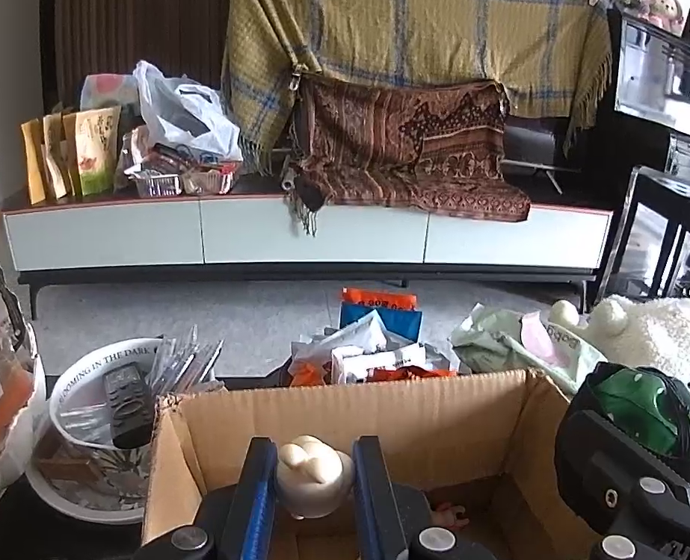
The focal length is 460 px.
Looking through the camera, the spot at (128, 77) is about 4 ft away.
The range from the camera to the spot at (259, 44) is 4 ft.
Seen from the camera, the spot at (275, 146) lies at a depth of 5 ft.
Seen from the camera, the spot at (39, 277) lies at a depth of 4 ft.
The actual distance between the spot at (433, 17) and the spot at (275, 146) is close to 2 ft.
